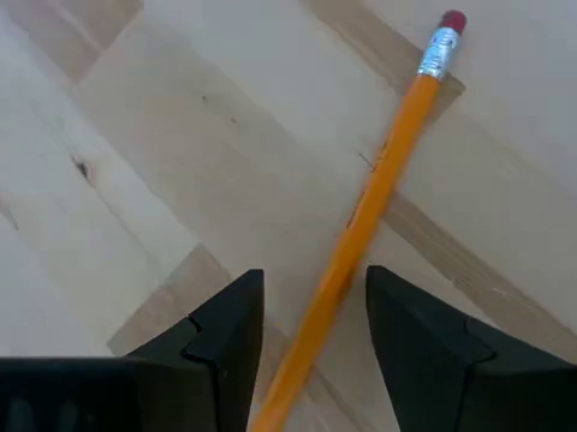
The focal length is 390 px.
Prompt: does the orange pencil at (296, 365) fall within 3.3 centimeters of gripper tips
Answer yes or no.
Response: Yes

